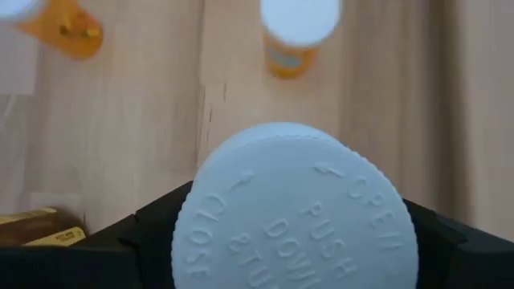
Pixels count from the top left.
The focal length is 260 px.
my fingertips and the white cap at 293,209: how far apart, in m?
~0.049 m

